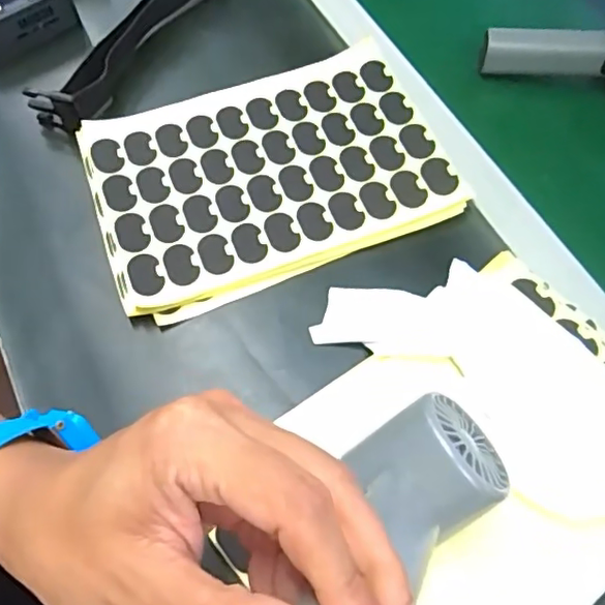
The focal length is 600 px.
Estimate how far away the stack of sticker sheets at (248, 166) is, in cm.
39.6
